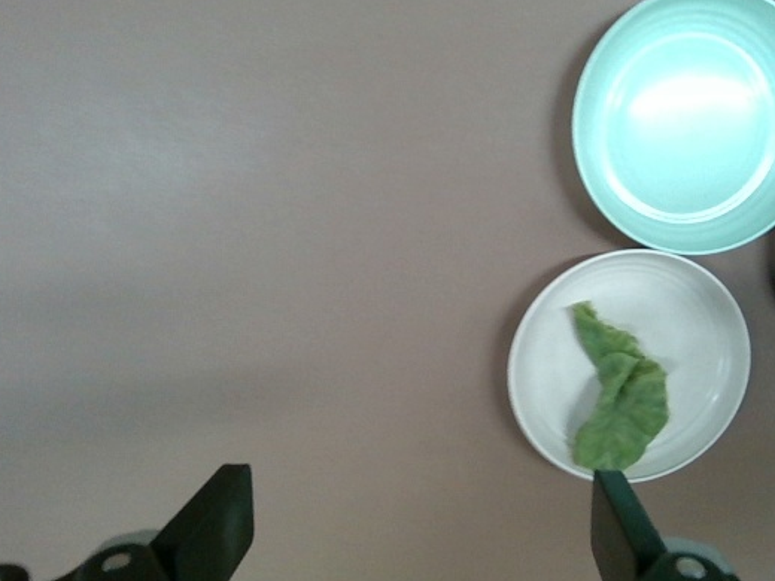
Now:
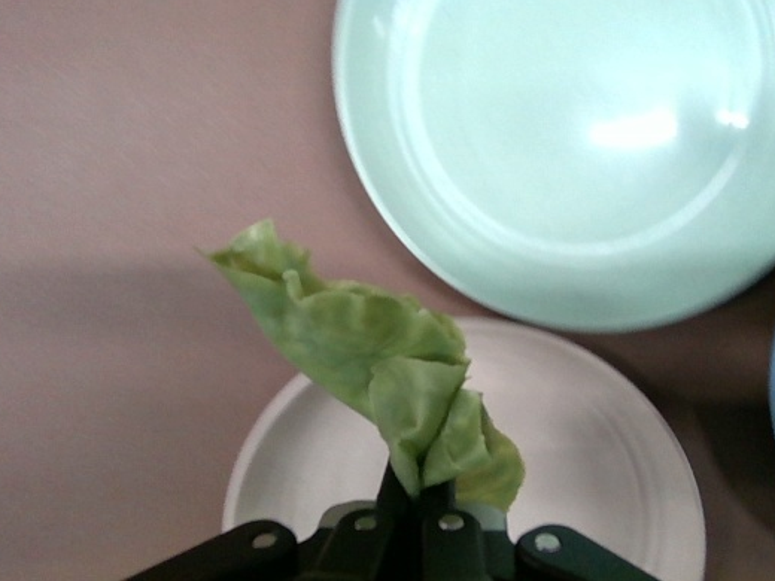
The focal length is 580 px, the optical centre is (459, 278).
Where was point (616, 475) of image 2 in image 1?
[724, 319]
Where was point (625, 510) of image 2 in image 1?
[730, 336]
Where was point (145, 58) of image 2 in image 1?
[455, 136]
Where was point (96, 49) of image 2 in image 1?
[427, 135]
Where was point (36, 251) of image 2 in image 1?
[402, 249]
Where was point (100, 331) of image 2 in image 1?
[441, 288]
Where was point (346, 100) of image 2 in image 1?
[579, 148]
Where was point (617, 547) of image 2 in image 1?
[728, 357]
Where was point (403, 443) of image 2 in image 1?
moved
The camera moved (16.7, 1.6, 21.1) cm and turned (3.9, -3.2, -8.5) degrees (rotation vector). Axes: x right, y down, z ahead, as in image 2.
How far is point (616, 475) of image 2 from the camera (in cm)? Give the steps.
In image 1: (724, 319)
Lens distortion: small
Corrected for the turn = (724, 319) rotated by (-3.9, 3.2, 8.5) degrees = (755, 403)
Shift in x = 755 - 616 = 139 px
Pixels from centre = 755 - 459 = 296 px
Depth = (focal length × move right - pixels from centre × move ahead) / shift = (580 × 16.7 - 296 × 21.1) / 139 = (9686 - 6245.6) / 139 = 3440.4 / 139 = 24.8 cm
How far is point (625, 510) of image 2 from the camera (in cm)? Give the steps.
In image 1: (730, 336)
Lens distortion: small
Corrected for the turn = (730, 336) rotated by (-3.9, 3.2, 8.5) degrees = (759, 422)
Shift in x = 759 - 625 = 134 px
Pixels from centre = 759 - 459 = 300 px
Depth = (focal length × move right - pixels from centre × move ahead) / shift = (580 × 16.7 - 300 × 21.1) / 134 = (9686 - 6330) / 134 = 3356 / 134 = 25.0 cm
